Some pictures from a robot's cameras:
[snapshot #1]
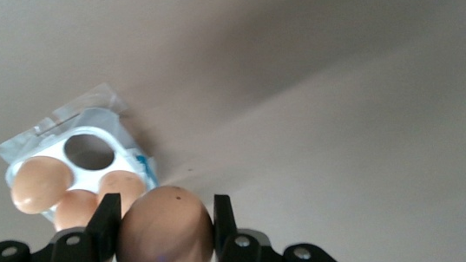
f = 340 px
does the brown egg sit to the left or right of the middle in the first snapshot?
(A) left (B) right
(A) left
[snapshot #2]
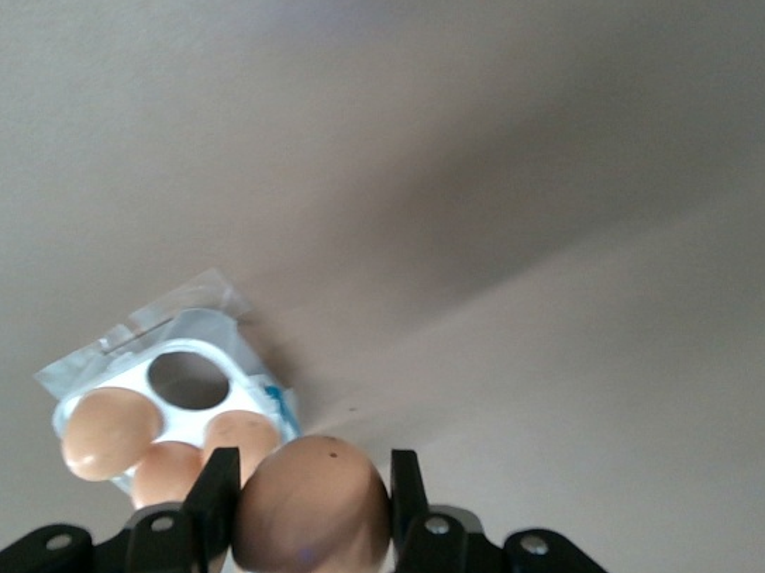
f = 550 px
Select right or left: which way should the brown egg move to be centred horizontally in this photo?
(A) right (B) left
(A) right
